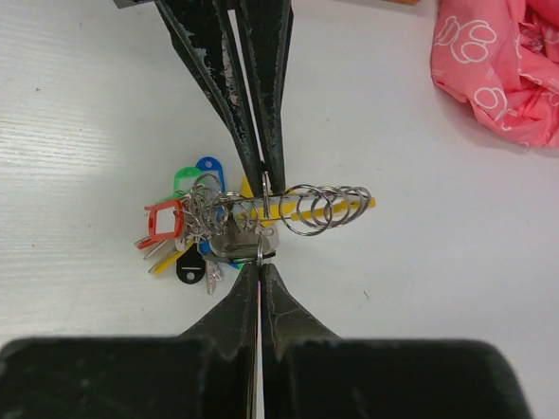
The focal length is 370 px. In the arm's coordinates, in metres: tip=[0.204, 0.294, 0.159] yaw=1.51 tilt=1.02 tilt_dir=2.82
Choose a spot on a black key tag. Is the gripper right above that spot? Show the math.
Black key tag: at (190, 264)
Spot straight below the gripper: (190, 265)
Offset right in the image ≈ 0.001 m
Offset up in the image ≈ 0.000 m
Image right, in the arm's axes = (cos(yaw), sin(yaw)) = (cos(1.51), sin(1.51)) = (0.061, 0.998)
Image up, in the arm's axes = (-sin(yaw), cos(yaw)) = (-0.998, 0.061)
Move = offset right · image right + offset up · image up = 0.001 · (0.061, 0.998) + 0.000 · (-0.998, 0.061) = (0.000, 0.001) m
Target = tip + move = (0.204, 0.294) + (0.000, 0.001) = (0.204, 0.295) m
Distance to move = √(0.000² + 0.001²) = 0.001 m
Lined up (within 0.02 m)? 0.001 < 0.02, so yes
